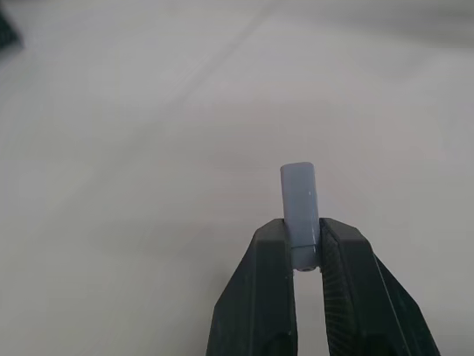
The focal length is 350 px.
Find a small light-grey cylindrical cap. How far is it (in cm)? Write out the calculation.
Location: (298, 202)
Opposite edges: (296, 162), (306, 270)
Size in pixels = √((306 − 296)² + (270 − 162)²) = 108 px
Actual size ≈ 3.0 cm
Depth = focal length × actual size ÷ size in pixels = 350 × 3.0 ÷ 108 = 9.7 cm
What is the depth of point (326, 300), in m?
0.08
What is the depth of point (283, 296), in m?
0.07
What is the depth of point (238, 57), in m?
0.26
